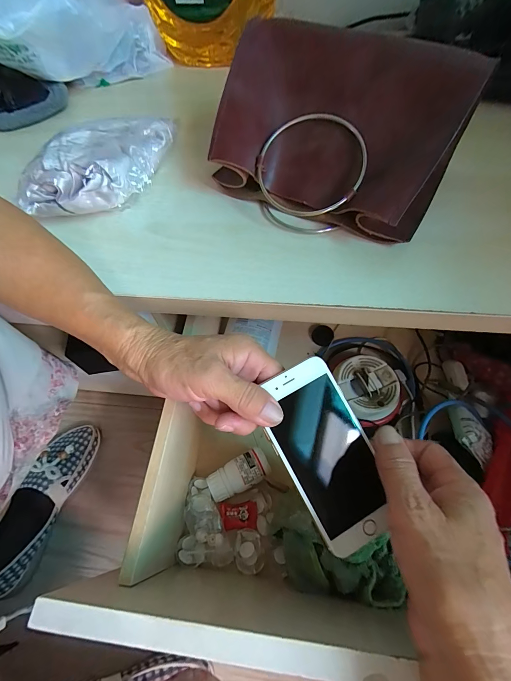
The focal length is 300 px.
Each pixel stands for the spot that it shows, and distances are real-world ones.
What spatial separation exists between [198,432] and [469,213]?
0.380 m

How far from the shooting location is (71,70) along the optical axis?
0.435 meters

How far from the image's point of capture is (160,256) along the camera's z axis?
0.292 meters

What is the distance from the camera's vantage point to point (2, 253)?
8.62 inches

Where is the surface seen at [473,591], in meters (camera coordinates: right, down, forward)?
(0.100, 0.116, 0.139)

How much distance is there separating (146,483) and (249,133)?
33.3 cm

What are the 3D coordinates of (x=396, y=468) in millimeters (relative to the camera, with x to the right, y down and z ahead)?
(89, 81, 191)

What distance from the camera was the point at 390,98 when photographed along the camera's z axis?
268 millimetres

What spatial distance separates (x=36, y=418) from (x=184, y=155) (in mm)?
355

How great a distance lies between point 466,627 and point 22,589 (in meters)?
0.578

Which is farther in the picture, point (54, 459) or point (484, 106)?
point (54, 459)

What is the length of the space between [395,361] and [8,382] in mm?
478

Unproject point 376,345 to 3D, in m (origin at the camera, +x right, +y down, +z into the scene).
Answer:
(0.185, 0.008, 0.470)

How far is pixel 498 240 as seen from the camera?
280 millimetres

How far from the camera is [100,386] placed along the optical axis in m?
0.533

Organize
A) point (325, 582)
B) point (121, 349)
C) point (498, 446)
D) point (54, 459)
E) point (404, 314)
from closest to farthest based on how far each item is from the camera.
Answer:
point (121, 349), point (404, 314), point (325, 582), point (498, 446), point (54, 459)

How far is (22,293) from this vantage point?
0.226 meters

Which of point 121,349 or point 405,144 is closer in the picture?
point 121,349

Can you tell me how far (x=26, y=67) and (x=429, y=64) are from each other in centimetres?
50.9

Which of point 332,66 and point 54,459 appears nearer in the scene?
point 332,66

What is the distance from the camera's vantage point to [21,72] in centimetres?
44.8

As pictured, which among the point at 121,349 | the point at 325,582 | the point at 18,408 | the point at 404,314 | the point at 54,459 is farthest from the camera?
the point at 54,459

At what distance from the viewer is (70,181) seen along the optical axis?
29.4 centimetres
